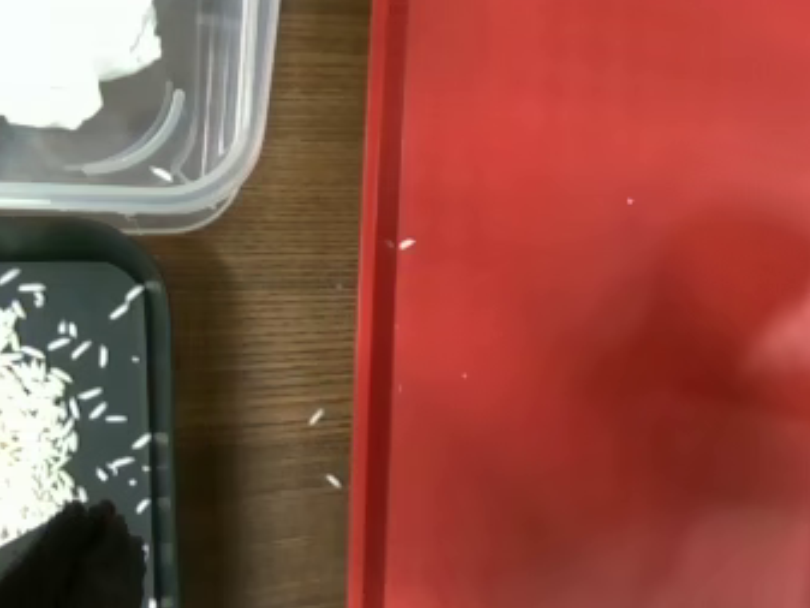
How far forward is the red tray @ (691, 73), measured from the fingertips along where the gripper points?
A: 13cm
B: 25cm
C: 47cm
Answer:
B: 25cm
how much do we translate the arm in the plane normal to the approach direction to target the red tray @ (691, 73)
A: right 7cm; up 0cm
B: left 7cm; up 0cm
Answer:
A: right 7cm; up 0cm
